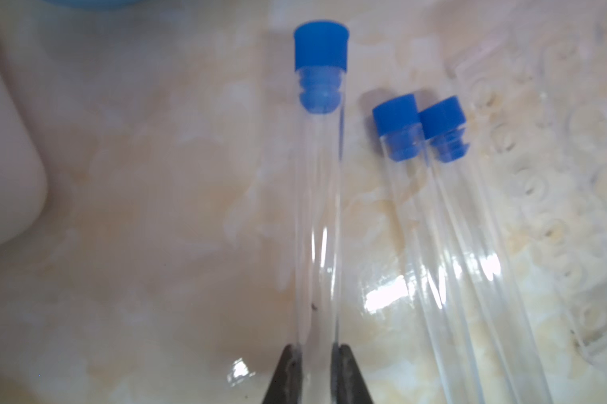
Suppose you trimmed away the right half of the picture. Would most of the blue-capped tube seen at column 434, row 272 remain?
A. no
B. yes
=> A
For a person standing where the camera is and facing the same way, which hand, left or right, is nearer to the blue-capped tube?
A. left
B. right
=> B
